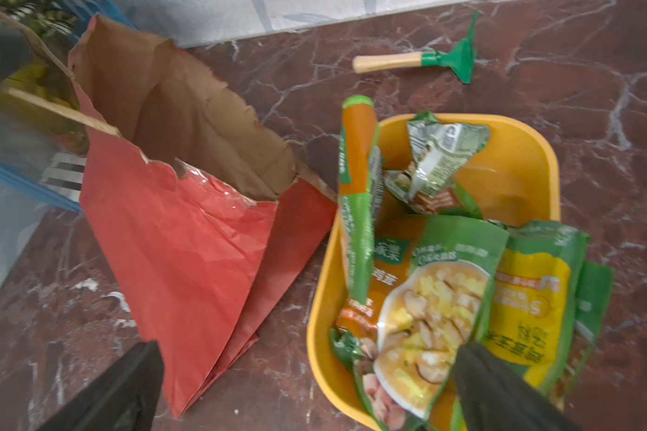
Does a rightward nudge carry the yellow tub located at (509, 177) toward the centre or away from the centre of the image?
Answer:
away from the centre
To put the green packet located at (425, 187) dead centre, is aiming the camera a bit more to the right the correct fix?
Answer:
yes
